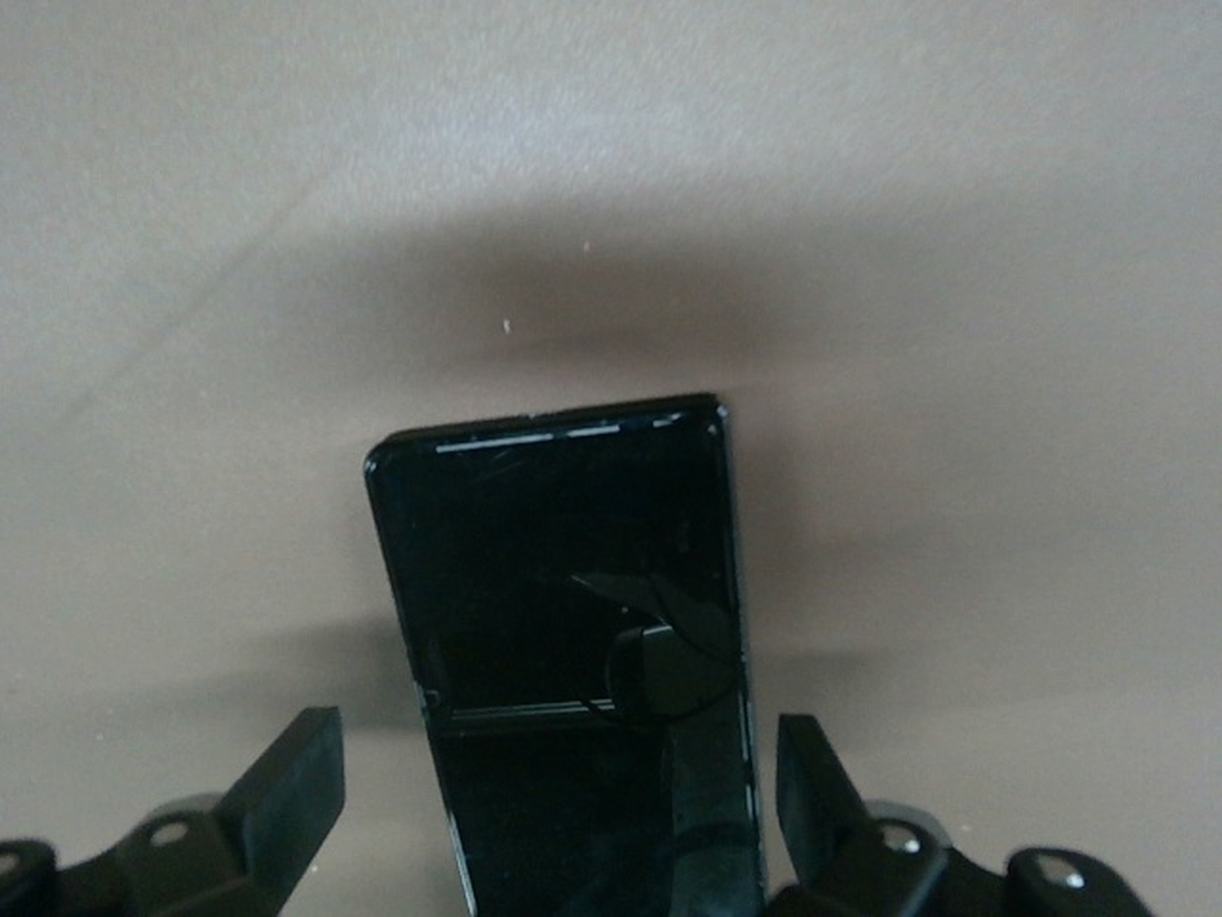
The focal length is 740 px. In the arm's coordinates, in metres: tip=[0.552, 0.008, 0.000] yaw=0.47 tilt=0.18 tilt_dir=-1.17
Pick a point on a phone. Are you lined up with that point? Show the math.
Phone: pixel (573, 631)
Where the gripper would land: (567, 730)
Gap right in the image ≈ 0.002 m
Gap up in the image ≈ 0.027 m
Image right, in the arm's axes = (cos(yaw), sin(yaw)) = (cos(0.47), sin(0.47)) = (0.892, 0.453)
Image up, in the arm's axes = (-sin(yaw), cos(yaw)) = (-0.453, 0.892)
Move = gap right · image right + gap up · image up = 0.002 · (0.892, 0.453) + 0.027 · (-0.453, 0.892) = (-0.010, 0.025) m
Goal = tip + move = (0.552, 0.008) + (-0.010, 0.025) = (0.542, 0.033) m
Distance to move = √((-0.010)² + 0.025²) = 0.027 m
Lined up (within 0.02 m)? 0.027 ≥ 0.02, so no
